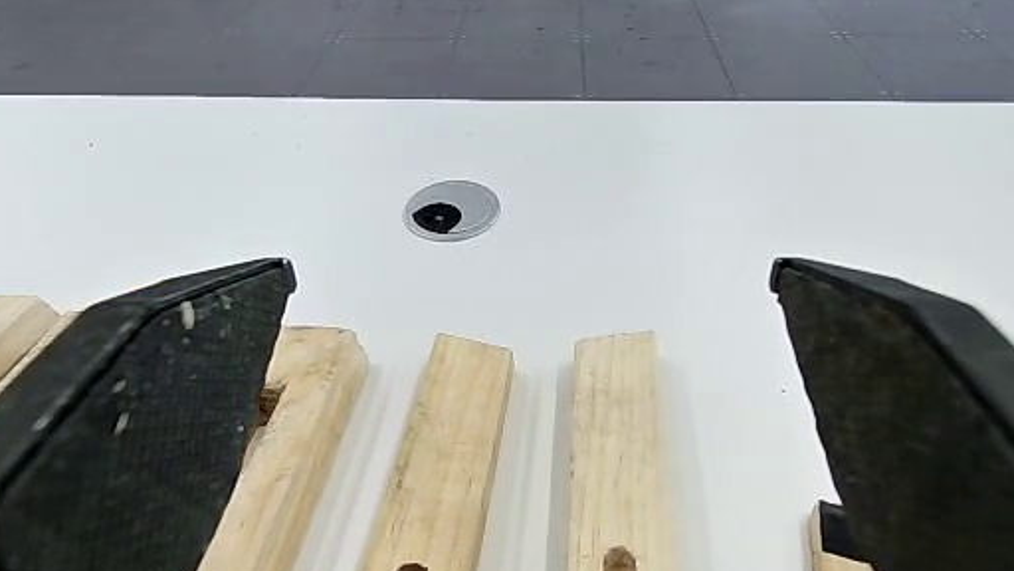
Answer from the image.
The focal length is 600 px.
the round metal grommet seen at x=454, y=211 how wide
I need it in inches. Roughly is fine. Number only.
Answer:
2
